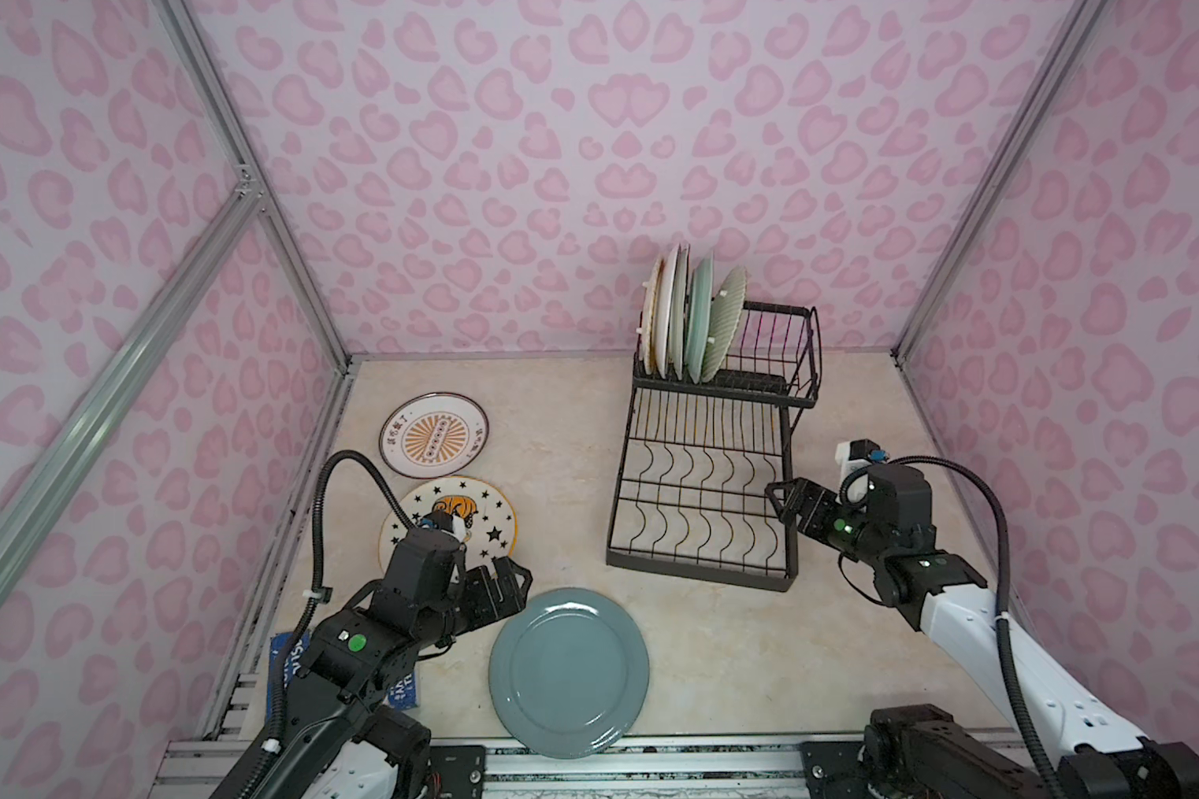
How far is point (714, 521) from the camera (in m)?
0.960
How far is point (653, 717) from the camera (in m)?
0.803
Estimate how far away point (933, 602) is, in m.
0.570
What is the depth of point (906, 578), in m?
0.610
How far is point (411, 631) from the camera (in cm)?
56.7
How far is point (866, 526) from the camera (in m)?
0.706
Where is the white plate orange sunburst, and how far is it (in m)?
(426, 434), 1.094 m
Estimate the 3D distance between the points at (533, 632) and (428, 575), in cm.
32.8
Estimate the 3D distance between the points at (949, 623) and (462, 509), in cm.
70.9
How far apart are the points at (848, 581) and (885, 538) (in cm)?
8.1
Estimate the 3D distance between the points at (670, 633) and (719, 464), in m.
0.312
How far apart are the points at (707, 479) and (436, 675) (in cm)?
52.0
